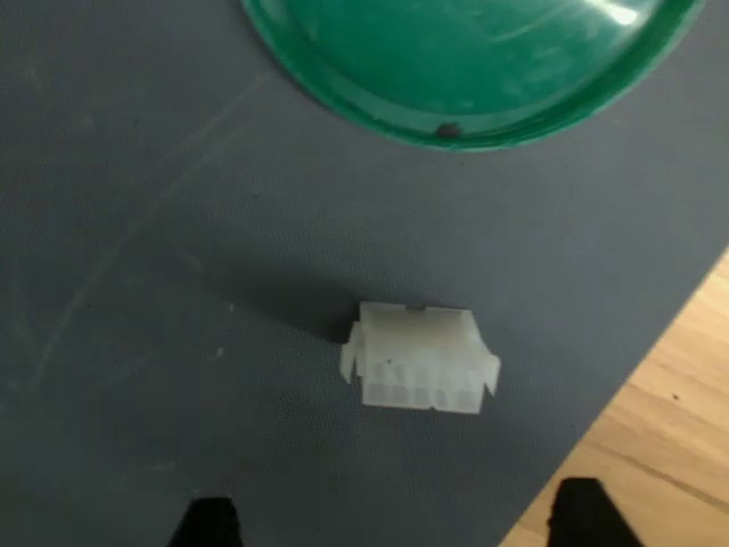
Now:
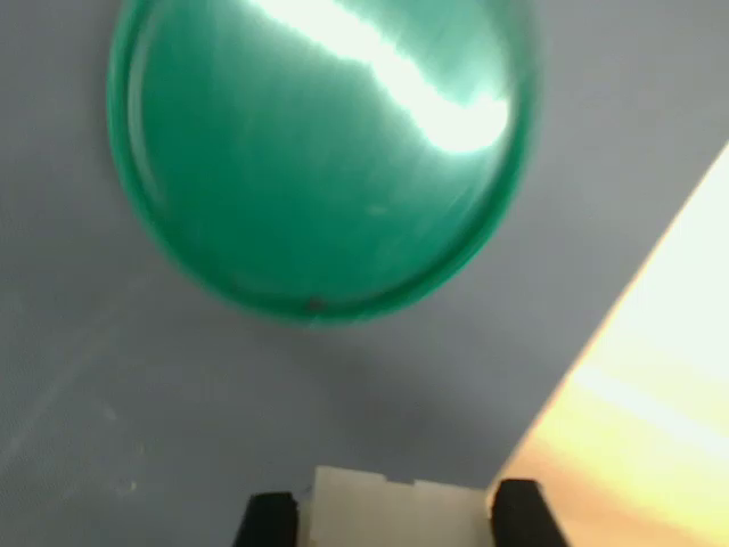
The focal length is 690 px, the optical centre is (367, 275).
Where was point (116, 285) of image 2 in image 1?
[213, 82]
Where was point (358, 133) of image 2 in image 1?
out of view
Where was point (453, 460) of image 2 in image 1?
[607, 326]
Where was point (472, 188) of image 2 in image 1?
out of view
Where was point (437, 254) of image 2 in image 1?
[628, 46]
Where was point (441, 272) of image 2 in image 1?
[630, 71]
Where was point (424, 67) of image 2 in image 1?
out of view
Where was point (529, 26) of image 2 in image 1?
out of view
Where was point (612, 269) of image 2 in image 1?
out of view
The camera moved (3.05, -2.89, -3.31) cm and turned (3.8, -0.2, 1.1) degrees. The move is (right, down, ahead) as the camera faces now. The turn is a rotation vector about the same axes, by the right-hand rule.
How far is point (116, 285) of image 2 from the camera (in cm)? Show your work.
Match in image 1: (213, 82)
Lens distortion: small
With the camera's turn undone = (213, 82) rotated by (-3.8, 0.2, -1.1) degrees = (215, 134)
Shift in y = 134 - 285 = -151 px
Pixels from centre = 134 - 275 = -141 px
Depth = (focal length × move down - pixels from centre × move ahead) / shift = (690 × (-2.89) - (-141) × (-3.31)) / (-151) = (-1994.1 - 466.71) / (-151) = -2460.81 / (-151) = 16.3 cm
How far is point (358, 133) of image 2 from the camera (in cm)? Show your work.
Match in image 1: out of view, so can't triangulate
Depth by eye ≈ 15.3 cm
